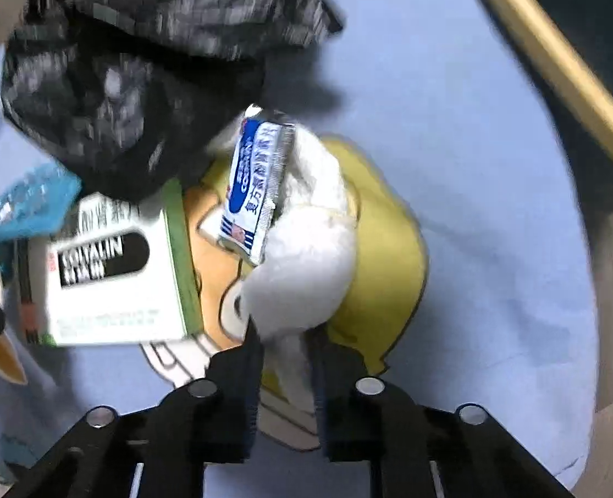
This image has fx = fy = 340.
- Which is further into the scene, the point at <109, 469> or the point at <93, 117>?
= point at <93, 117>
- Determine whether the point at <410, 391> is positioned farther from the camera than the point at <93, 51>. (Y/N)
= Y.
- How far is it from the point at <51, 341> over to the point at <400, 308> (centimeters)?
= 17.7
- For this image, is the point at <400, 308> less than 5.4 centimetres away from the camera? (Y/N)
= N.
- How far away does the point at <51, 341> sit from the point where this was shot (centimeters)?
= 14.1
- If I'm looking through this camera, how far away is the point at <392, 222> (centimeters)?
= 13.1
